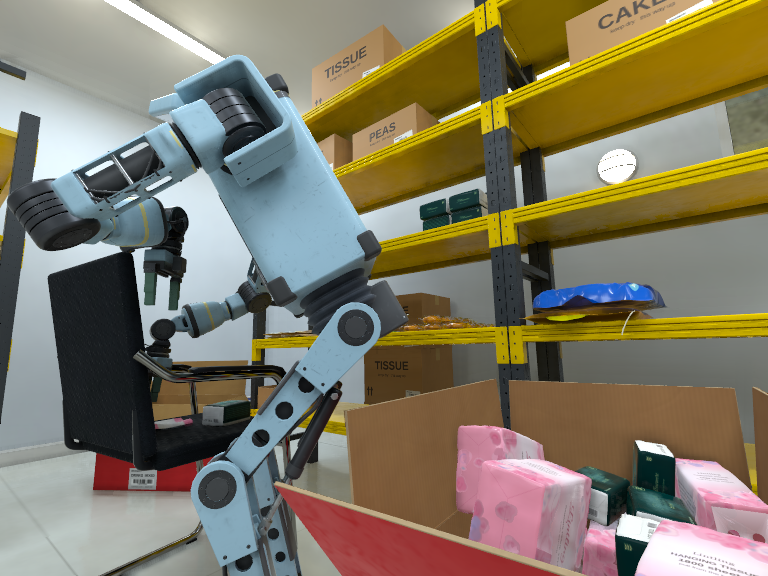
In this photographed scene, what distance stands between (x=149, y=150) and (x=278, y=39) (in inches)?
91.09

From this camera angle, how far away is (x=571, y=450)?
94.6 cm

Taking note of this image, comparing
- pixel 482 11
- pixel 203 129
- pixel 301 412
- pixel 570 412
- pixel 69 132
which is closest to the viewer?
pixel 203 129

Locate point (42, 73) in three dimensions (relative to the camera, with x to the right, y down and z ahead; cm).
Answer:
(-247.0, -155.2, 273.0)

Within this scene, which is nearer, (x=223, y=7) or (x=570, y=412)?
(x=570, y=412)

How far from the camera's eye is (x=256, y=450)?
733 mm

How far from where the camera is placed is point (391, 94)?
6.177 ft

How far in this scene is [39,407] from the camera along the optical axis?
2.54 metres

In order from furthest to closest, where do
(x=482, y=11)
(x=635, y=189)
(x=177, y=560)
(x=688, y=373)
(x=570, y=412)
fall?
(x=688, y=373) → (x=482, y=11) → (x=177, y=560) → (x=635, y=189) → (x=570, y=412)

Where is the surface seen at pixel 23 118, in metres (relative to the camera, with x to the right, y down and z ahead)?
(-1.437, -0.676, 1.505)

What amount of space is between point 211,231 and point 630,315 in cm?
354.6

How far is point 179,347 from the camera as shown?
3.27 metres

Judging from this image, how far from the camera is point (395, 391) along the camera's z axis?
2342 millimetres

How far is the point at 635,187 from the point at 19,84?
379.7cm

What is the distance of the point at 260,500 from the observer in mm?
906

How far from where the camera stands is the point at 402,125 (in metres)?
1.73

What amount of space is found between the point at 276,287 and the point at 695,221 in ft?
4.63

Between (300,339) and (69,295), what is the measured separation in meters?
0.98

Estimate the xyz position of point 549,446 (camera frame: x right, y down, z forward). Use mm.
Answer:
(429, 410, 977)

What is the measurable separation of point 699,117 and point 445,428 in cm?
215.8

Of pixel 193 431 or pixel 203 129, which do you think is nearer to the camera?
pixel 203 129

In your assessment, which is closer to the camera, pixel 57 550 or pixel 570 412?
pixel 570 412

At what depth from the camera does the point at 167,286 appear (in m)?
3.25
